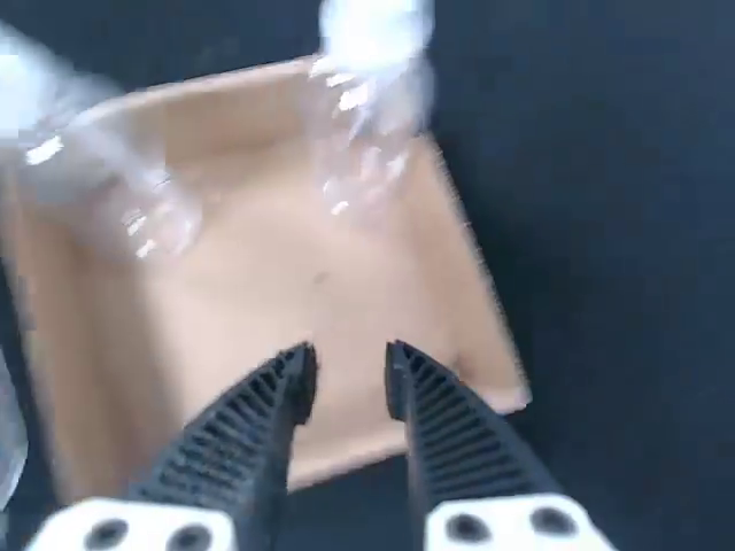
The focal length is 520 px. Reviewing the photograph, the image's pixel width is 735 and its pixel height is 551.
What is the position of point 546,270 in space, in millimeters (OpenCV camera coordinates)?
(86, 0, 242)

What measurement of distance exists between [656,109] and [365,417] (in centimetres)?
20.5

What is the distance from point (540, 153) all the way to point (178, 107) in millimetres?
164

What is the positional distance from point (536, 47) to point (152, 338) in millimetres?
228

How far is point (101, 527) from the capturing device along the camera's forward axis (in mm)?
75

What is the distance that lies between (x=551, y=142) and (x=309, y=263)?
0.428 ft

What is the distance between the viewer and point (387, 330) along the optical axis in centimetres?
23.1

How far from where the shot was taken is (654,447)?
0.236 metres

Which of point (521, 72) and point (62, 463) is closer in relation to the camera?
point (62, 463)

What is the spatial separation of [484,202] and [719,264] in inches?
4.62

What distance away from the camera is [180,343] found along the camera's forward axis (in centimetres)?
22.1

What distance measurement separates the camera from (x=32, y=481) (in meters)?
0.207

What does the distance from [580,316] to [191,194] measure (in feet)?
0.608

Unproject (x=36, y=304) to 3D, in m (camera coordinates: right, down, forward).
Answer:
(-0.110, 0.011, 0.177)

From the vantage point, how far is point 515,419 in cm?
23.1

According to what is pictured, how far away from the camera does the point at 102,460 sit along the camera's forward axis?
18.9 centimetres

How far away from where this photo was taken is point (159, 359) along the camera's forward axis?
8.63 inches

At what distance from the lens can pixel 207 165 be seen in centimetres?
23.5

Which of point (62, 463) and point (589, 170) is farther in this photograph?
point (589, 170)

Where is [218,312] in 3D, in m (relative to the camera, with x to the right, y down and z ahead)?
(-0.062, 0.018, 0.225)

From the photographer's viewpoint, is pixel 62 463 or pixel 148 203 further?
pixel 148 203
